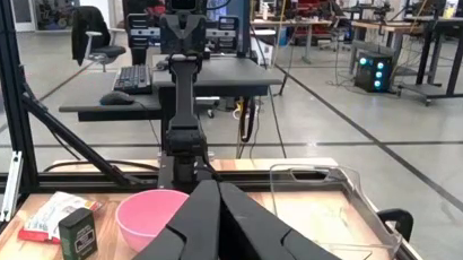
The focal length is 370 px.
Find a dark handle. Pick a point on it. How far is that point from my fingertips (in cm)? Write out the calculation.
Where the fingertips would meet: pixel (220, 198), depth ≈ 10.9 cm
Dark handle: pixel (395, 216), depth ≈ 69.6 cm
Ahead = object depth − fingertip depth = 69.6 − 10.9 = 58.7 cm
Right of the fingertips ≈ 39.3 cm
Down from the fingertips ≈ 13.6 cm
Distance = √(ahead² + right² + down²) = √(58.7² + 39.3² + 13.6²) = 71.9 cm
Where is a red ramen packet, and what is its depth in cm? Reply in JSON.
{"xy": [40, 231], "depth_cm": 67.7}
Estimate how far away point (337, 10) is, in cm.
474.5
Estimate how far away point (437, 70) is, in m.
4.805
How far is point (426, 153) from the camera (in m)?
2.996
